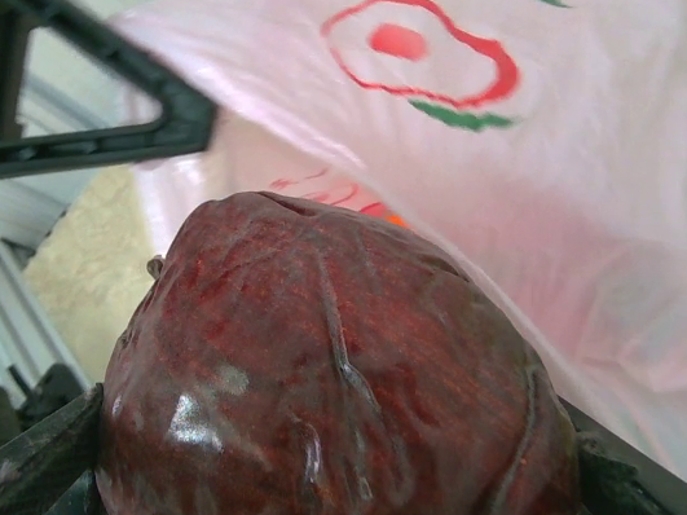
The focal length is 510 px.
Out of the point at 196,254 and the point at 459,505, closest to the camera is the point at 459,505.
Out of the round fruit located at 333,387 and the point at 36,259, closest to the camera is the round fruit located at 333,387.
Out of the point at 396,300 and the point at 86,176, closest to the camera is the point at 396,300.
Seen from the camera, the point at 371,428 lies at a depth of 2.6 inches.
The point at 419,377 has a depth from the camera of 2.8 inches.
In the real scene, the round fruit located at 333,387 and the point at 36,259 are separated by 23.5 inches, point to point.
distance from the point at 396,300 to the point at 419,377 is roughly 0.5 inches
